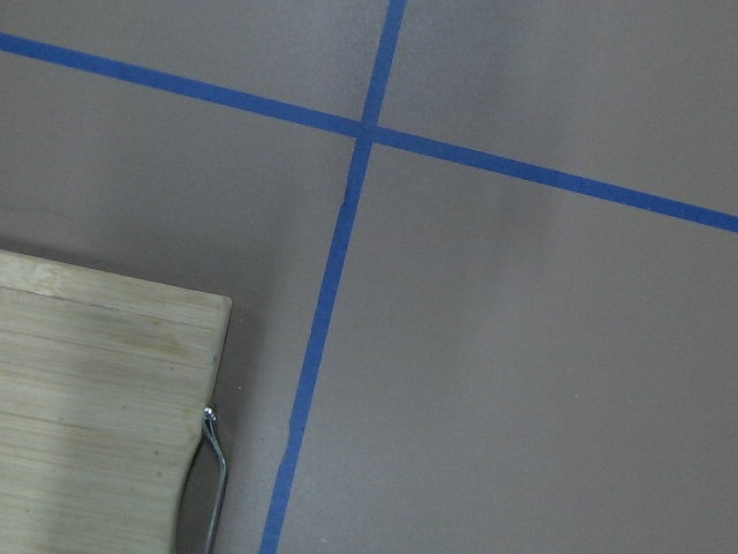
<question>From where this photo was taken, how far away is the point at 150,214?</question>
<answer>12.5 in.</answer>
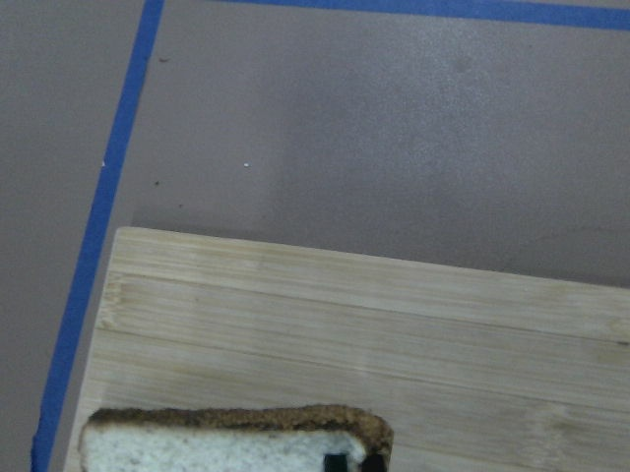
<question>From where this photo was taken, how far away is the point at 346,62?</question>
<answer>8.3 in.</answer>
